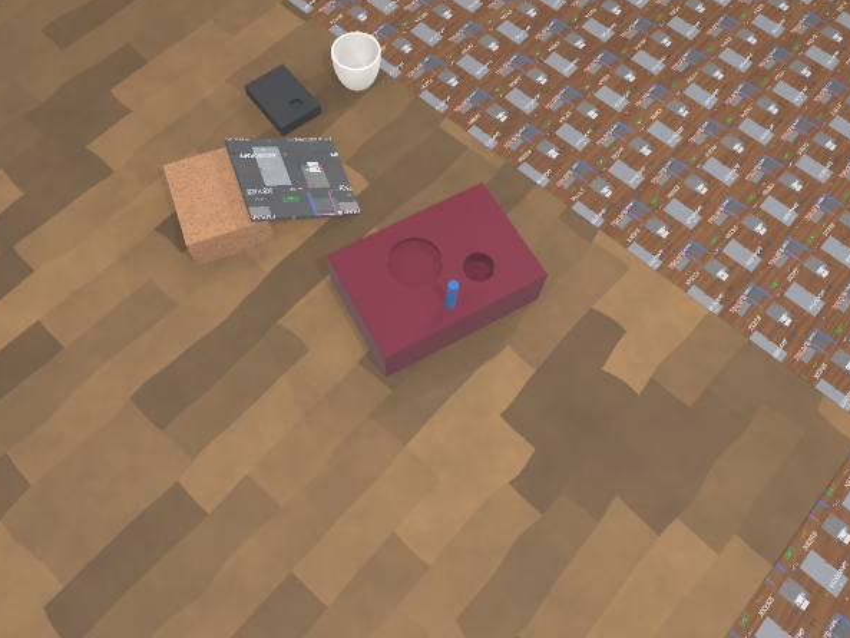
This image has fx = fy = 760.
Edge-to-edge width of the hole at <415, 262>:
5.4 cm
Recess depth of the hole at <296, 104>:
0.6 cm
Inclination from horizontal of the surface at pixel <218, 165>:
0 deg
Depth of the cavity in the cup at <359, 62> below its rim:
4.2 cm
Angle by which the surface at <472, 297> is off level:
0 deg
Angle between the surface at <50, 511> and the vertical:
90 deg
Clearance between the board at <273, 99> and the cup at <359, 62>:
3.8 cm
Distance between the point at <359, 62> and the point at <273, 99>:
11.6 cm
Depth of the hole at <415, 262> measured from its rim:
0.7 cm
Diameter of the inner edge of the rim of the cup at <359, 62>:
5.1 cm
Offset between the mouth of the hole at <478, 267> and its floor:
1.7 cm
